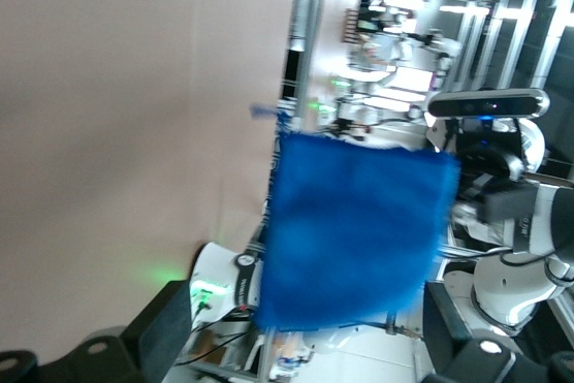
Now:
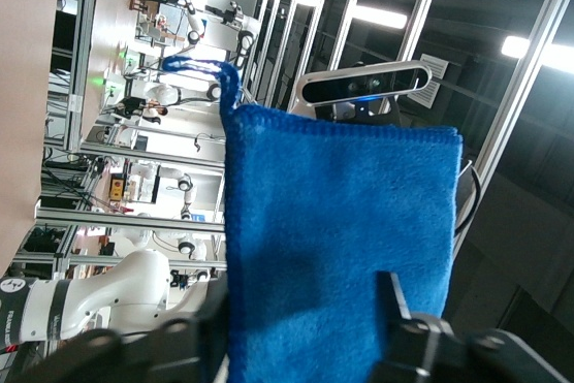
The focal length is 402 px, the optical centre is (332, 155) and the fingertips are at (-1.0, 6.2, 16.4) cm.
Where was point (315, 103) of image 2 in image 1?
[441, 117]
